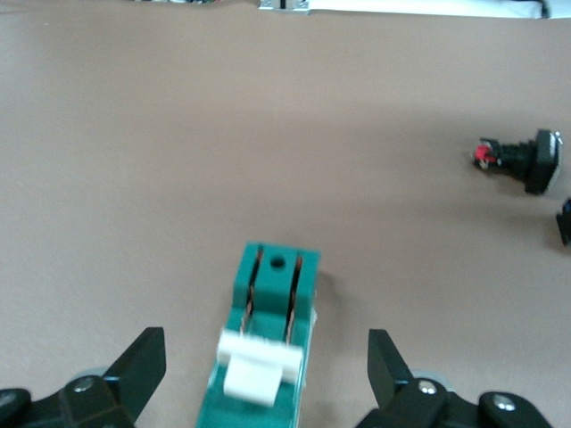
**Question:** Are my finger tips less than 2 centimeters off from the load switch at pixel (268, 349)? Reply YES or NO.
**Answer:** YES

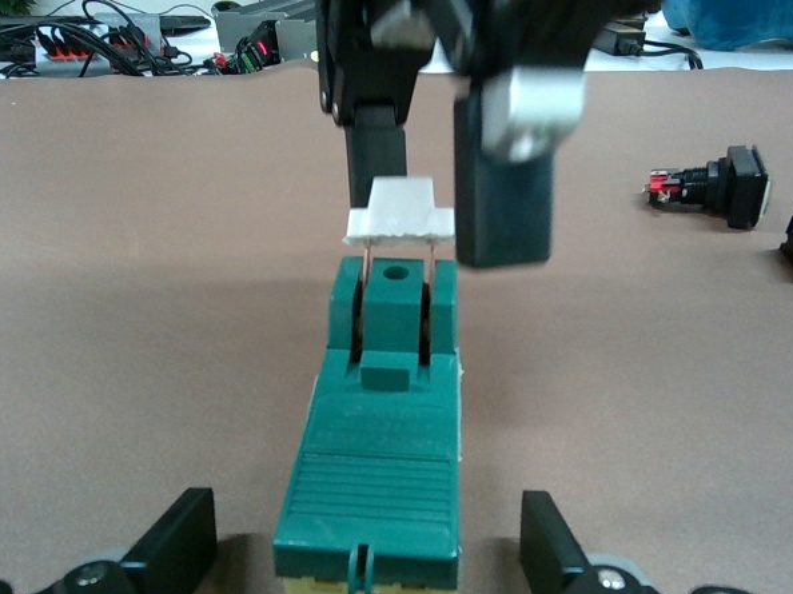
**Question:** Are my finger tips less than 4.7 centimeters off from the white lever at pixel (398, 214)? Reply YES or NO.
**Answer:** NO

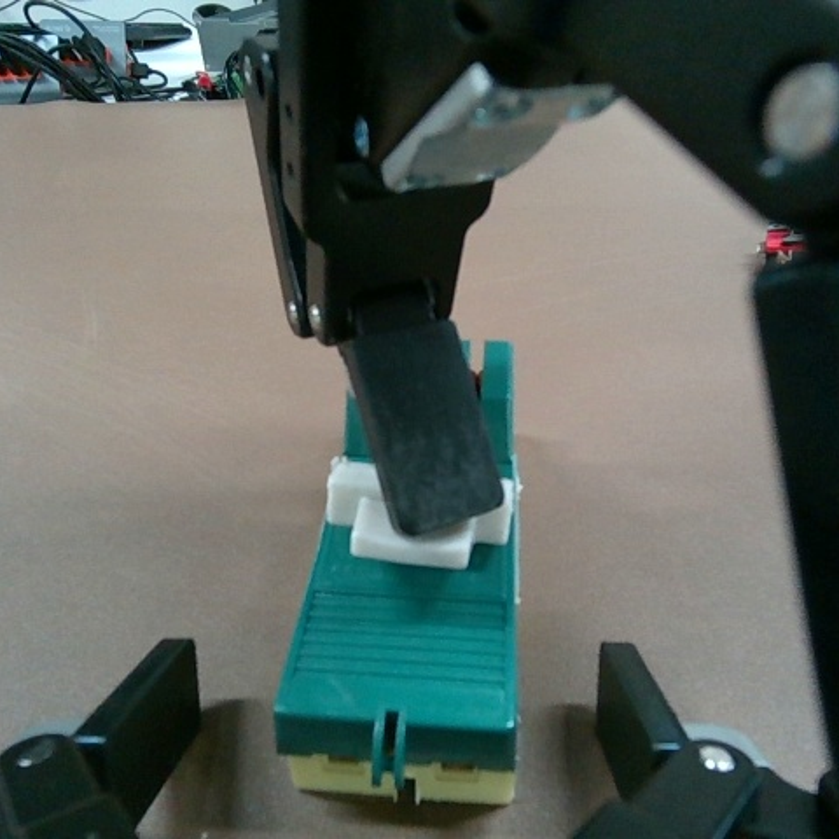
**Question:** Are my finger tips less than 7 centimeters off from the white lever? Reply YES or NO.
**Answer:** YES

